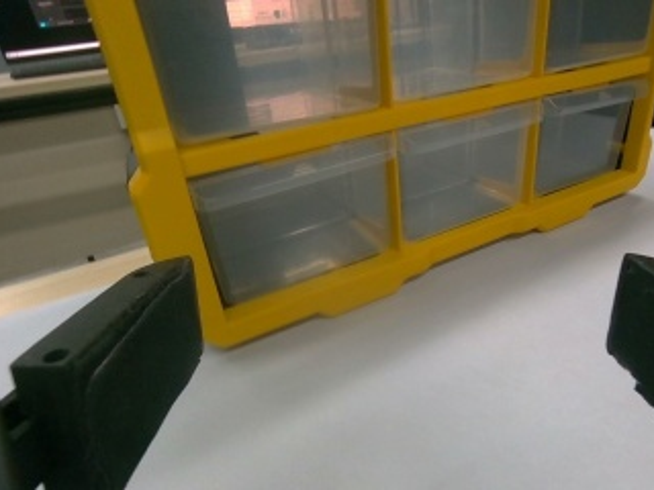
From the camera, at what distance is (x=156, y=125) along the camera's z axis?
20.1 centimetres

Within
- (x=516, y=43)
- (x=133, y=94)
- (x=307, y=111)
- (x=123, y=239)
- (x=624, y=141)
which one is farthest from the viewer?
(x=123, y=239)

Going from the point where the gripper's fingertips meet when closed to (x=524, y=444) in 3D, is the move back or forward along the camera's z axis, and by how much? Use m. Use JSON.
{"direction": "forward", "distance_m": 0.076}

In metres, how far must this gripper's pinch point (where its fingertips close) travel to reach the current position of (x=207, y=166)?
0.14

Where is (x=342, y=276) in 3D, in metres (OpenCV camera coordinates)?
(0.010, 0.020, 0.279)

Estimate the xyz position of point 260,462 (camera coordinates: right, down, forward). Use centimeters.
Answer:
(-2.9, 9.7, 19.9)

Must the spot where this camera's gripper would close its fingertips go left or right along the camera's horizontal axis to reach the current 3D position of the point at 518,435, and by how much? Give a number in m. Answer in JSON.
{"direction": "right", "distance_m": 0.068}

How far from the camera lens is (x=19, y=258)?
4.131ft

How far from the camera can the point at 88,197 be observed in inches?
50.07

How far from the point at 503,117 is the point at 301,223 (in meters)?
0.15

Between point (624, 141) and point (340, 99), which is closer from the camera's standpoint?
point (340, 99)

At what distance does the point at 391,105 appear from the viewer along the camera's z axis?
25.2 cm

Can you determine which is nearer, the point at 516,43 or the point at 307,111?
the point at 307,111

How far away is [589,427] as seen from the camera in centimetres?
19.0

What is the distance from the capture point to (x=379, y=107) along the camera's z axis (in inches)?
9.99

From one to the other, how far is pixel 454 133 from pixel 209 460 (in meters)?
0.22

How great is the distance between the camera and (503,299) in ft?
0.91

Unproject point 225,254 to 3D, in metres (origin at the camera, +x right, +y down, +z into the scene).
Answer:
(-0.055, 0.005, 0.250)

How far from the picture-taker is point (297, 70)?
22.9cm

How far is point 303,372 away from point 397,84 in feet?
0.56

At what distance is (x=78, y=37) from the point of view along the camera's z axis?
137.7cm

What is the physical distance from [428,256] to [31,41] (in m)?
1.53

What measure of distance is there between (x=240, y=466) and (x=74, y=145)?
1.23 metres

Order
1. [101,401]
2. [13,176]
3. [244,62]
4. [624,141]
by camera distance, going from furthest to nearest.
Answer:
1. [13,176]
2. [624,141]
3. [244,62]
4. [101,401]

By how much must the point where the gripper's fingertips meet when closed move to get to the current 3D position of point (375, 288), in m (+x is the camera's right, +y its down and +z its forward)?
(0.013, 0.021, 0.174)

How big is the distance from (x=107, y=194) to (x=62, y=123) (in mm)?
214

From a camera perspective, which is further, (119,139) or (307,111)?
(119,139)
